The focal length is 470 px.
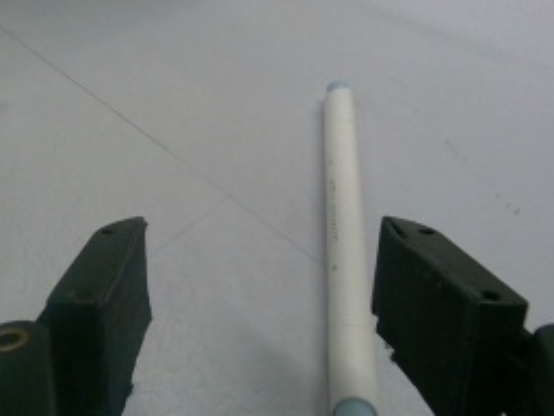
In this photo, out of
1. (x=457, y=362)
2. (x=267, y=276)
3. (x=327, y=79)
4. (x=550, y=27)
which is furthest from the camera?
(x=550, y=27)

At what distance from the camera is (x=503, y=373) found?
2.89 inches

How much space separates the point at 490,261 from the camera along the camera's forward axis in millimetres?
173

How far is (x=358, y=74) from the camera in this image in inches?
9.35

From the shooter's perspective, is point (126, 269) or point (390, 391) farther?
point (390, 391)

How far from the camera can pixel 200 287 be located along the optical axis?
153 millimetres

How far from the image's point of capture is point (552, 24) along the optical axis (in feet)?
0.926

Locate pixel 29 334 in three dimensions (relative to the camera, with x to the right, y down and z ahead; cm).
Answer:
(-3.5, 1.8, 6.1)

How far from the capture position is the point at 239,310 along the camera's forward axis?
0.149 metres

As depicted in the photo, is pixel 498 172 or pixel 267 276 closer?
pixel 267 276

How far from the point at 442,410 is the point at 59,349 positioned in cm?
6.1

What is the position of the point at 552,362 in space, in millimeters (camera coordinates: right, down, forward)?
(35, 20, 64)

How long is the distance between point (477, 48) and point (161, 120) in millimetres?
169

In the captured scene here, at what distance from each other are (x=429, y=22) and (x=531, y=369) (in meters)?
0.245

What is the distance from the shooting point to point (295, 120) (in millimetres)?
211

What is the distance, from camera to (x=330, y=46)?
25.2 centimetres

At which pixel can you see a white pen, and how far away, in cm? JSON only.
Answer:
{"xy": [345, 250], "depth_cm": 15.6}

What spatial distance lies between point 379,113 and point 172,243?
114 mm
